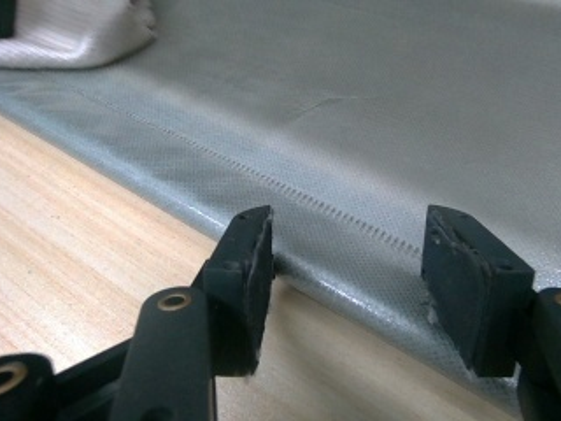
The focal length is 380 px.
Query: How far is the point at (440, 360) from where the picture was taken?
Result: 86 millimetres
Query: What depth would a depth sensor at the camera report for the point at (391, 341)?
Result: 98 millimetres
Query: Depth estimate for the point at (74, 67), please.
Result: 201 millimetres
